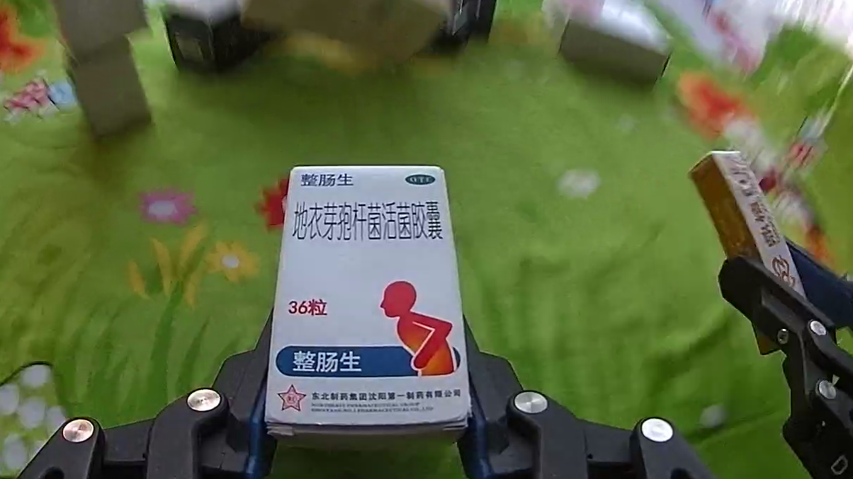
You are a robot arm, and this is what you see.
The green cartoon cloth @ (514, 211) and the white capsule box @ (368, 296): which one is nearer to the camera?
The white capsule box
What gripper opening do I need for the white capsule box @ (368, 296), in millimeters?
41 mm
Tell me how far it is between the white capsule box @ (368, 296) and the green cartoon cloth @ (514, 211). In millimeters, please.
107 mm
